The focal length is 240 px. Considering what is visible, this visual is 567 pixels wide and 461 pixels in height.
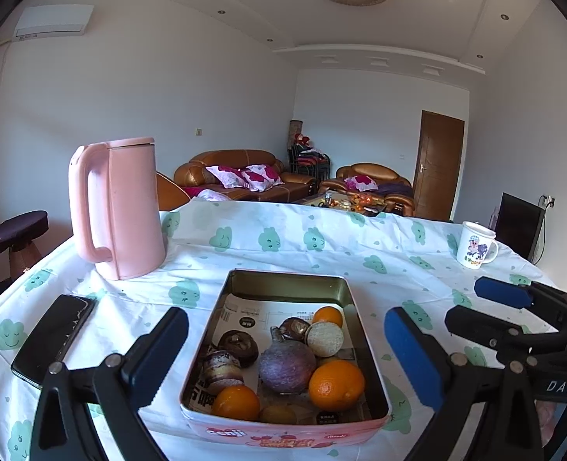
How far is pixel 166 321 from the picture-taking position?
8.9cm

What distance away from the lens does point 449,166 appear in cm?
355.8

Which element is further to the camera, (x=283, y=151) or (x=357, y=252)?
(x=283, y=151)

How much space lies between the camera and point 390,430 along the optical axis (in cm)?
13.4

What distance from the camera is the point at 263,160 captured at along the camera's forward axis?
3.598 metres

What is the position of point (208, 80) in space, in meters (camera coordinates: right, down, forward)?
(-0.983, -1.981, 2.588)

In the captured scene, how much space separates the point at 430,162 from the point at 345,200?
2638mm

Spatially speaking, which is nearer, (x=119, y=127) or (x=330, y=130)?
(x=119, y=127)

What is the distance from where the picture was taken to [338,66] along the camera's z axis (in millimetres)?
3830

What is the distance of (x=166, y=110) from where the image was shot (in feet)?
7.263

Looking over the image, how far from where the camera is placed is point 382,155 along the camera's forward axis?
13.427ft

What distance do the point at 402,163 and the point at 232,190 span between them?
10.743ft

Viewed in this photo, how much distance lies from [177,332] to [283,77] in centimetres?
496.2

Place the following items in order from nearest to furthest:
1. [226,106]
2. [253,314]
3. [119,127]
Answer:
1. [253,314]
2. [119,127]
3. [226,106]

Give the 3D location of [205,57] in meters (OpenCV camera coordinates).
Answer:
(-1.007, -2.271, 2.383)

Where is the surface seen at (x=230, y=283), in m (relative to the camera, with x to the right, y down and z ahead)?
(-0.067, 0.066, 0.290)

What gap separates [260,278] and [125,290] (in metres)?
0.205

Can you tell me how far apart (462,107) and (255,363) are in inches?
200.24

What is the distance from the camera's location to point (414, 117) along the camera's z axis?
3621 mm

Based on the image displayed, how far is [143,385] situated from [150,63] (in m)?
2.889

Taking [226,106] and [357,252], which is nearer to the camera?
[357,252]

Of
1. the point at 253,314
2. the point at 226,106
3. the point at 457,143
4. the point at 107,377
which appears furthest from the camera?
the point at 457,143

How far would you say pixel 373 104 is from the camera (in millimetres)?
3895
